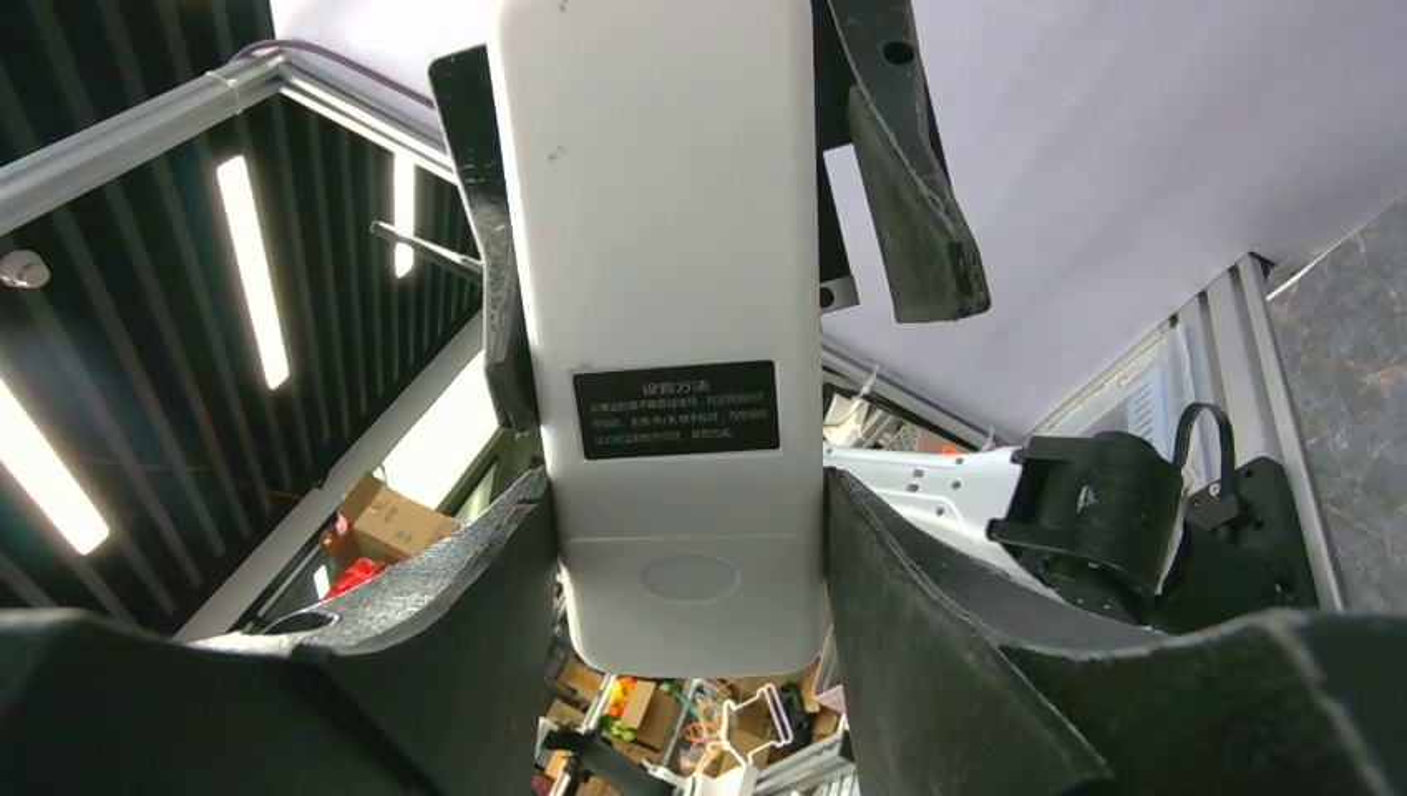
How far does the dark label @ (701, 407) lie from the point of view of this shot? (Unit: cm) The dark label @ (701, 407) sits about 13.0 centimetres away.
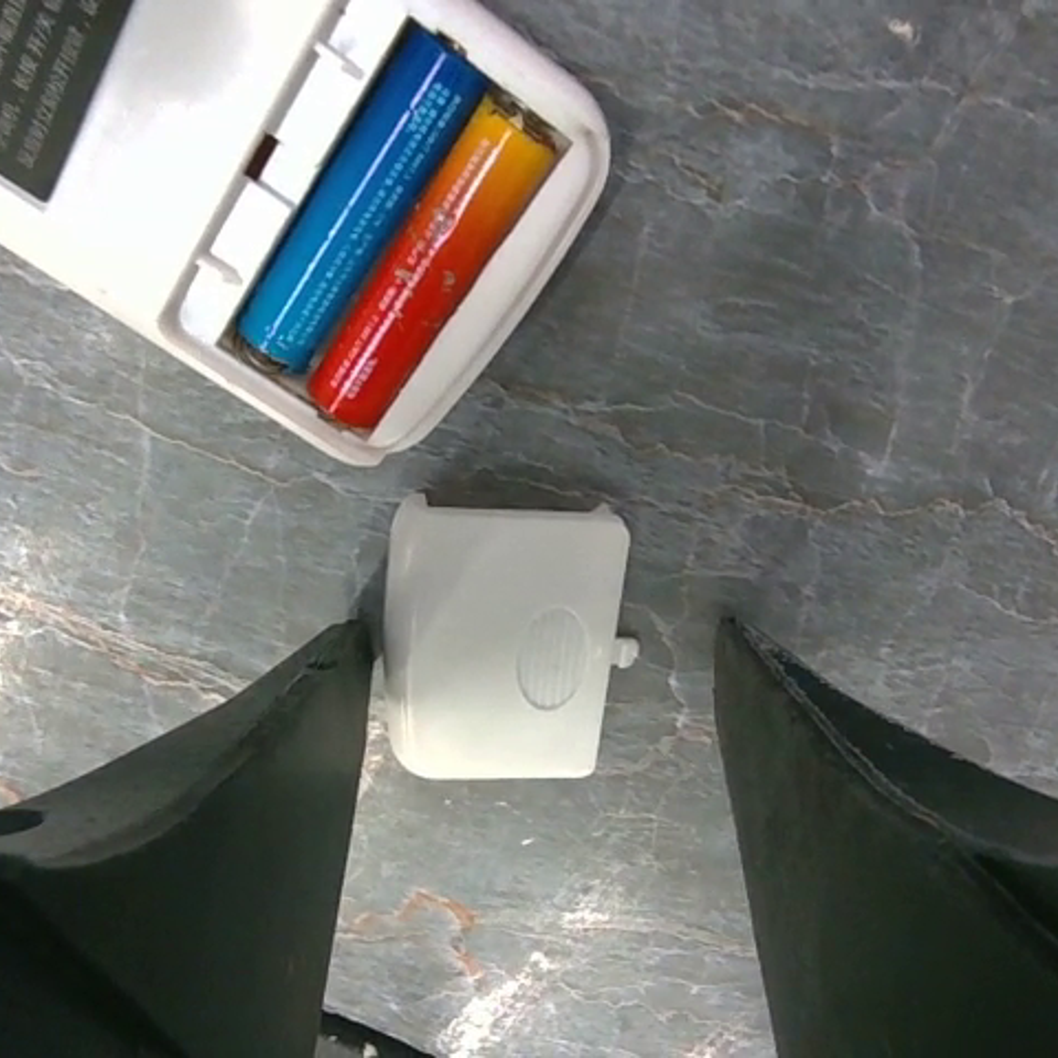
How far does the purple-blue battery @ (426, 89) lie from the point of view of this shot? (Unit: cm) The purple-blue battery @ (426, 89) sits about 10.4 centimetres away.
